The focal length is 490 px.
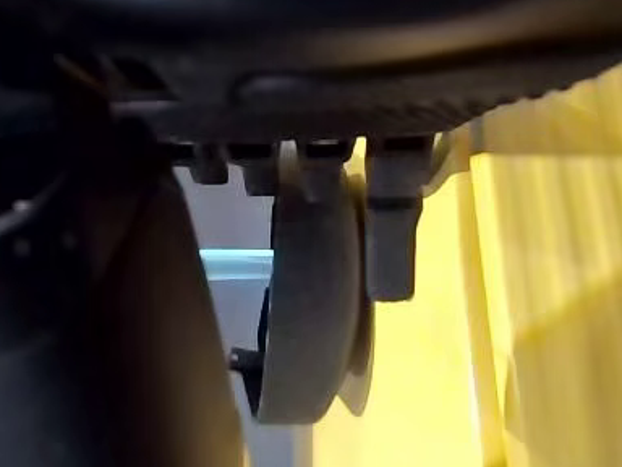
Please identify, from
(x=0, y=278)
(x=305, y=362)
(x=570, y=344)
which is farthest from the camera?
(x=305, y=362)

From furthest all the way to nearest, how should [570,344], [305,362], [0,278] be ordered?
1. [305,362]
2. [570,344]
3. [0,278]

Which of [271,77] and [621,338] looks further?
[621,338]

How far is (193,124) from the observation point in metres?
0.059

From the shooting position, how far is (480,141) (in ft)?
0.347

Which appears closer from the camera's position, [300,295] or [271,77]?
[271,77]

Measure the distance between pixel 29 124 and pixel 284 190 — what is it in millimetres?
77

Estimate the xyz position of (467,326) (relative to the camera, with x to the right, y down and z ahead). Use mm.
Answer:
(31, 19, 103)

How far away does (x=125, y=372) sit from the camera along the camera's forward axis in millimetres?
55

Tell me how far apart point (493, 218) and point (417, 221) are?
0.054ft

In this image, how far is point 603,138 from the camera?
0.109 m

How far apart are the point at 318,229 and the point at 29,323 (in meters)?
0.083

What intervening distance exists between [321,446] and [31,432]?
0.579 feet

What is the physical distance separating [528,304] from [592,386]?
1.8cm

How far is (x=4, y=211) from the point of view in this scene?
1.83 inches

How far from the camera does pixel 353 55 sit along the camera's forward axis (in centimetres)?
4.8

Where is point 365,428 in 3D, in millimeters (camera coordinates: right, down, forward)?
(17, 62, 162)

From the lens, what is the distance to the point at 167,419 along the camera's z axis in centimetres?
6.1

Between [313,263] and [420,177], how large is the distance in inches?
1.49

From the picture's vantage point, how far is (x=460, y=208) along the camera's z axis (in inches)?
4.17

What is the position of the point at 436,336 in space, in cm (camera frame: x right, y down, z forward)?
(2.7, 2.3, 11.5)

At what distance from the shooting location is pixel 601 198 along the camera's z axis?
10.6 centimetres

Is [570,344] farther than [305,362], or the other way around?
[305,362]
